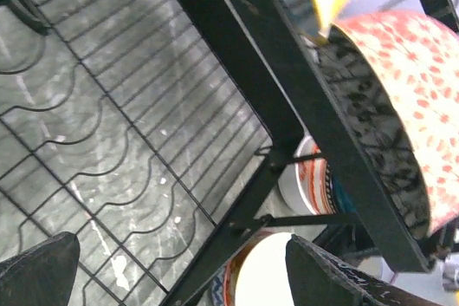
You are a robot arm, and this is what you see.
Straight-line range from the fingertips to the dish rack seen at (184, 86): 312 millimeters.
